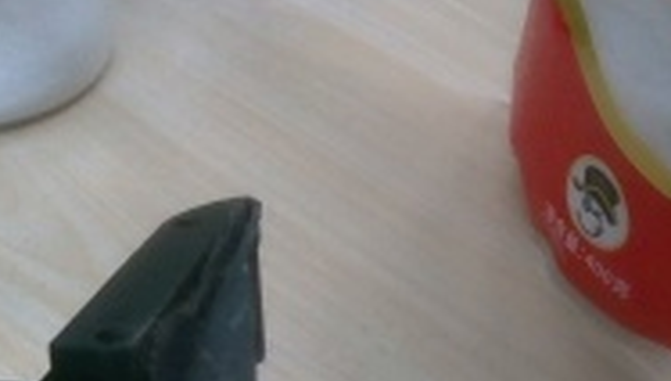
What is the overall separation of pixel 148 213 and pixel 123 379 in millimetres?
157

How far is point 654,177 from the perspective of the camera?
15.7cm

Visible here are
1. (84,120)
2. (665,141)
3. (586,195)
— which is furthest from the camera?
(84,120)

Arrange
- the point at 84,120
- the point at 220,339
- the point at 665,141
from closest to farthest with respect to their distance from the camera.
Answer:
the point at 220,339, the point at 665,141, the point at 84,120

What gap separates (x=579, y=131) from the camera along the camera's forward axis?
181mm

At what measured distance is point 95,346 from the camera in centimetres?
6.7

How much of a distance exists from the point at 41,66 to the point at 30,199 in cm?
3.9

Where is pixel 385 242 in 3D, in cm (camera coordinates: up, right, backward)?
(-1.4, 1.5, -21.7)

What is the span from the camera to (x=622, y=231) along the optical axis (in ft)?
0.566

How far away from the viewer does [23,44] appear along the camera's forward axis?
0.224 meters

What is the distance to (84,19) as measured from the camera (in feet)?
0.778

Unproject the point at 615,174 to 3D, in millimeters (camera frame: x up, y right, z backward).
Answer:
(4, 63, -169)

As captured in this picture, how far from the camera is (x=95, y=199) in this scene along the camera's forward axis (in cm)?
22.3

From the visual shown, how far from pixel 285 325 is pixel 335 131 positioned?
0.242ft

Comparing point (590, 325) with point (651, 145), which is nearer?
point (651, 145)

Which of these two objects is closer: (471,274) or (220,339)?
(220,339)

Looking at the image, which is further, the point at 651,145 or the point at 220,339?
the point at 651,145

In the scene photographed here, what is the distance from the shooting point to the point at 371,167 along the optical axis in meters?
0.237

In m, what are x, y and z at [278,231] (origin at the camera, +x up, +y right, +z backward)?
(-0.011, -0.015, -0.218)

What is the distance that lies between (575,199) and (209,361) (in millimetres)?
129

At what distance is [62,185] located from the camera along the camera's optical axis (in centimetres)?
22.7

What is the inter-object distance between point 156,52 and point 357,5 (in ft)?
0.252
